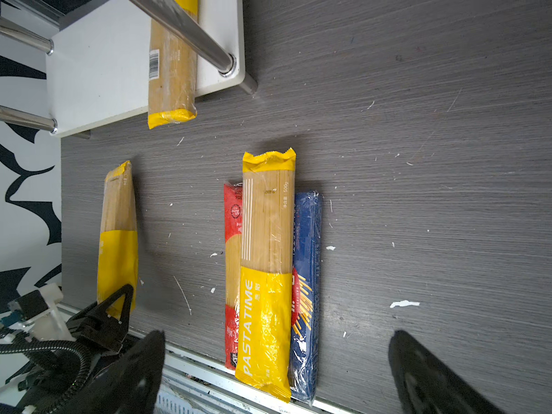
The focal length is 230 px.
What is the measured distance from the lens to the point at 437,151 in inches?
11.06

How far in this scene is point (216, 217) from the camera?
0.432 metres

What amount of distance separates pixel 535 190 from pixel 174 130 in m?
0.555

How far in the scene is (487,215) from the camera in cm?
25.9

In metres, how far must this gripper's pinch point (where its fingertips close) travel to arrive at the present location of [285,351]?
0.259

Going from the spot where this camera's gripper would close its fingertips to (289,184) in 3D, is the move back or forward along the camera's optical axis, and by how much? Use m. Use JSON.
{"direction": "forward", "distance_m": 0.218}

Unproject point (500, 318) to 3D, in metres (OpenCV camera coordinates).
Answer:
(0.256, 0.119, 0.254)

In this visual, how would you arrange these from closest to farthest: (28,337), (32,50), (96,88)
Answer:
(28,337) → (96,88) → (32,50)

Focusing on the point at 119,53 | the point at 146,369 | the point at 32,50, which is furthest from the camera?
the point at 32,50

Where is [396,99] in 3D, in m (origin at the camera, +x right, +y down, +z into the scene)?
(0.159, -0.131, 0.300)

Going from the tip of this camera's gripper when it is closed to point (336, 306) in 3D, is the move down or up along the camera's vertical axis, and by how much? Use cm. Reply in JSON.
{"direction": "down", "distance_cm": 8.4}

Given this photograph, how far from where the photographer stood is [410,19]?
293mm

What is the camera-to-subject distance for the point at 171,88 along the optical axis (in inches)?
13.31

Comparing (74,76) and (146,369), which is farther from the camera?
(74,76)

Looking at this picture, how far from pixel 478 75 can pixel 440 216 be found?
158mm

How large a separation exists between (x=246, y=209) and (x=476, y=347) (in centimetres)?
32.7

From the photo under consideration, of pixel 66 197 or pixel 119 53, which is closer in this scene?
pixel 119 53

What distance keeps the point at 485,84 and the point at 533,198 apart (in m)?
0.131

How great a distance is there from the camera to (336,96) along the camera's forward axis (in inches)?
13.18

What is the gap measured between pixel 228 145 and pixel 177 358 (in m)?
0.409

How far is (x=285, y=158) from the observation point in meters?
0.318

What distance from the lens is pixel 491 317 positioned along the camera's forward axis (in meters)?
0.257

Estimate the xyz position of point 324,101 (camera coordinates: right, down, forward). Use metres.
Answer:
(0.073, -0.145, 0.343)

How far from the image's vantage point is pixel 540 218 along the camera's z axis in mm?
239

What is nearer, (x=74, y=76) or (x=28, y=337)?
(x=28, y=337)

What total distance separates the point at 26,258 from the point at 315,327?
2.507 feet

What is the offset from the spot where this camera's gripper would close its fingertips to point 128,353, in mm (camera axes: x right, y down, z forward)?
(-54, -5, -15)
